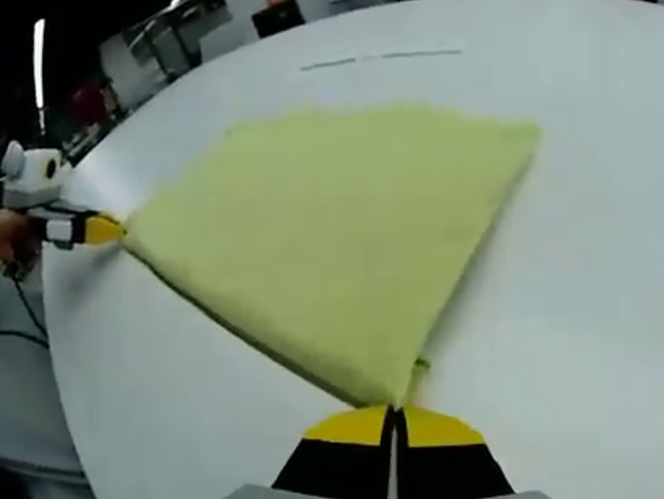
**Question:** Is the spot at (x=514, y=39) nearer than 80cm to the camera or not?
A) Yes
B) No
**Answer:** A

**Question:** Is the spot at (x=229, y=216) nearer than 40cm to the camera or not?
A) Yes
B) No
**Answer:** A

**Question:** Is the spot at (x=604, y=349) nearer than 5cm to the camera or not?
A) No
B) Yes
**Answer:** A

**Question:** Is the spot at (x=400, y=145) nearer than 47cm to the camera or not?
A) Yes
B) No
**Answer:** A

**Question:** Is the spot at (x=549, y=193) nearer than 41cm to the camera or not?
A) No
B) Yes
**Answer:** B

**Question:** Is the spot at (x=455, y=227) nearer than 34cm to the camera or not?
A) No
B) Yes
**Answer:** B

